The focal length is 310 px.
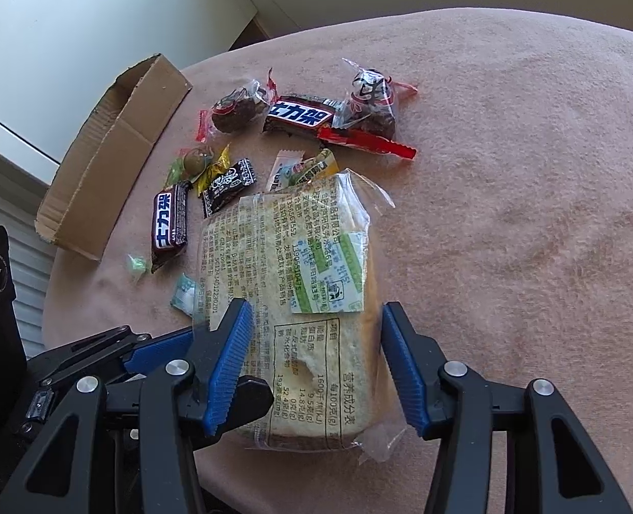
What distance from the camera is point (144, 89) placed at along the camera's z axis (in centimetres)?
27.4

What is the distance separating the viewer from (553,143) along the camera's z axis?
0.131m

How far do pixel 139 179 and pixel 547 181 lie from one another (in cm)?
36.9

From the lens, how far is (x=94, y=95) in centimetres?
38.6

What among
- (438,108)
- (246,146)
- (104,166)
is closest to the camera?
(438,108)

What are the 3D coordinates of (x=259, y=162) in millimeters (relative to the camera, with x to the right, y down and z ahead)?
(-42, -71, 224)

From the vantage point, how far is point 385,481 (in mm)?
117

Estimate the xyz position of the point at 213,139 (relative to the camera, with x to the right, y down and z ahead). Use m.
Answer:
(-0.095, -0.106, 0.262)

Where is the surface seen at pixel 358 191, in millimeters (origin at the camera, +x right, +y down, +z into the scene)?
(17, -27, 126)

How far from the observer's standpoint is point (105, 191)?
270mm

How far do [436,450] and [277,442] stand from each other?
0.229ft

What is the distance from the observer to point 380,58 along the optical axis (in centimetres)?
20.9

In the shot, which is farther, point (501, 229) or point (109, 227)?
point (109, 227)

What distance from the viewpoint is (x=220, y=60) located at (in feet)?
1.057

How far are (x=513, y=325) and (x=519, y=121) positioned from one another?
0.385 ft

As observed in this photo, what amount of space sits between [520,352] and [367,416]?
0.245 feet

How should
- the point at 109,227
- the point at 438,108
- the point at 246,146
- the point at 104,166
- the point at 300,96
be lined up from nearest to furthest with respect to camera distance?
the point at 438,108, the point at 300,96, the point at 246,146, the point at 104,166, the point at 109,227

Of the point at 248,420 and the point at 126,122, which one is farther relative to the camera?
the point at 126,122

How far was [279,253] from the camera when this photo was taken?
0.124 meters

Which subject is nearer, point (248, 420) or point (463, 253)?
point (248, 420)

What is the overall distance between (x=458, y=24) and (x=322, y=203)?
0.699ft

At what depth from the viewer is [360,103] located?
0.513ft

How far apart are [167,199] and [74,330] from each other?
208 mm
